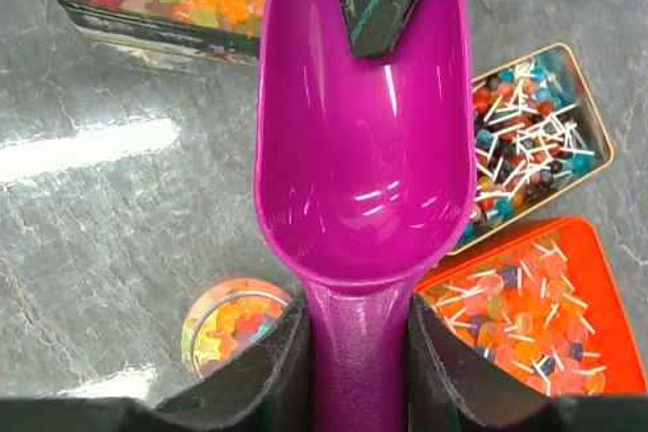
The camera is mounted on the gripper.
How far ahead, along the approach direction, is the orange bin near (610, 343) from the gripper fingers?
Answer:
Around 14.7 cm to go.
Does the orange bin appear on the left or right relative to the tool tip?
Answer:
Looks like right.
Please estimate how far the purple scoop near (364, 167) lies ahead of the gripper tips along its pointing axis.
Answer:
Around 3.7 cm forward.
